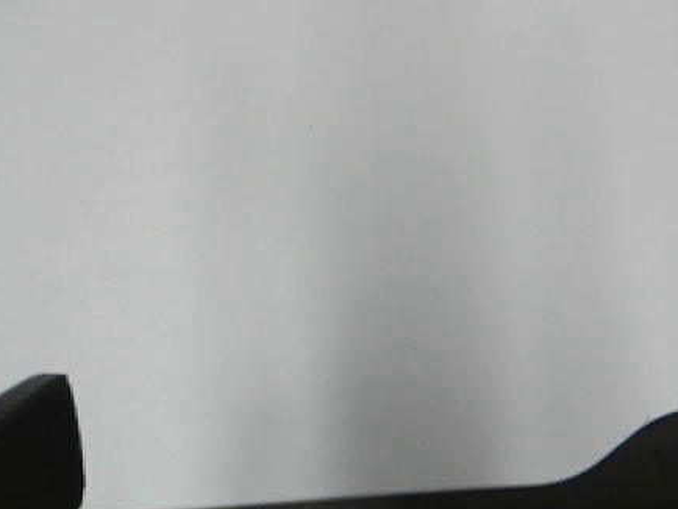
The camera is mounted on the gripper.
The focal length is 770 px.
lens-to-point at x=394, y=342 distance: 11 inches
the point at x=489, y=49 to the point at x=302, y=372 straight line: 6 inches
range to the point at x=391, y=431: 11 inches
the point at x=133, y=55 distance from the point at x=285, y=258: 4 inches
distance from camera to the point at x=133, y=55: 12 inches
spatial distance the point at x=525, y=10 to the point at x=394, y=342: 5 inches
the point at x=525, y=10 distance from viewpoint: 12 inches
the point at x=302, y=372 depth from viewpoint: 11 inches
